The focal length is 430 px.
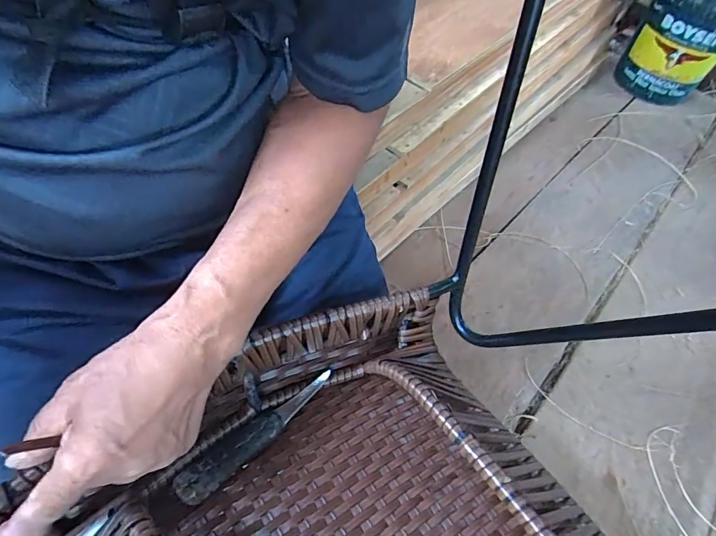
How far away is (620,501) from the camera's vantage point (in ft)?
2.164

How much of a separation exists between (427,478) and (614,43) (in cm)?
180.0

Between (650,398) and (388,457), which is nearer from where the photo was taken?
(388,457)

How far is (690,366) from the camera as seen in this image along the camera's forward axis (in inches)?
32.69

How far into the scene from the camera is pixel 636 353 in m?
0.826

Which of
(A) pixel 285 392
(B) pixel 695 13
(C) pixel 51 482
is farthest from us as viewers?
(B) pixel 695 13

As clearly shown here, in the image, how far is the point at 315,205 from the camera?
306mm

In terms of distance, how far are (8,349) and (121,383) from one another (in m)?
0.134

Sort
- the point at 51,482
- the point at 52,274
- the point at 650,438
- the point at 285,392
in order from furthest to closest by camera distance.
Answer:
the point at 650,438 > the point at 285,392 > the point at 52,274 > the point at 51,482

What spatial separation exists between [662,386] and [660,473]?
166mm

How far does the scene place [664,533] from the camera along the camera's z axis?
64.2cm

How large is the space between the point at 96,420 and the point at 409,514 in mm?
234

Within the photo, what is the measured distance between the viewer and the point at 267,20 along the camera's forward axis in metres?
0.271

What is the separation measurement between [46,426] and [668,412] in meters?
0.920

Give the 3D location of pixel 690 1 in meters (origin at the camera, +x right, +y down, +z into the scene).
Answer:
(0.940, -0.751, 1.232)

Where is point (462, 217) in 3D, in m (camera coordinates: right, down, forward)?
(0.261, -0.124, 1.072)

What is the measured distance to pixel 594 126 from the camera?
4.372 feet

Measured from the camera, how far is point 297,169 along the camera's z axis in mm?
296

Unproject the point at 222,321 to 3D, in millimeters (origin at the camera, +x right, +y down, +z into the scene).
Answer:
(-85, 34, 270)

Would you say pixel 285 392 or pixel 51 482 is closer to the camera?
pixel 51 482

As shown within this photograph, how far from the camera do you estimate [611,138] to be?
50.25 inches

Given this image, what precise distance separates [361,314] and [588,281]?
76.0 centimetres

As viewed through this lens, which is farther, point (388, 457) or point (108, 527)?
point (388, 457)
